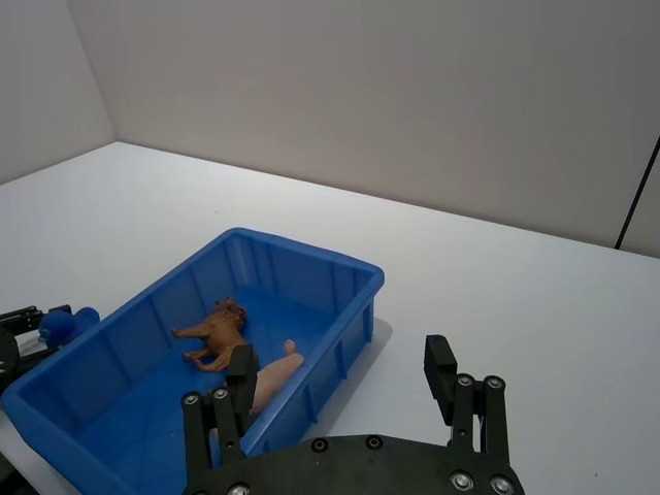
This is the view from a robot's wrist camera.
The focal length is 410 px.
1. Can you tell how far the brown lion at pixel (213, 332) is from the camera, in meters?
about 0.356 m
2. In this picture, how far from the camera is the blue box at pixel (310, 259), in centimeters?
about 37.6 cm
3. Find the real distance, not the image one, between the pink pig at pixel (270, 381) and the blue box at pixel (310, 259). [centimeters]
about 12.3 cm
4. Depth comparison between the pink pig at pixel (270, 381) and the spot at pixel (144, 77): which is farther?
the spot at pixel (144, 77)
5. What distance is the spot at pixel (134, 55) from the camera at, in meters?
about 0.716 m
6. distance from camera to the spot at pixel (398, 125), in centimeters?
about 52.6 cm
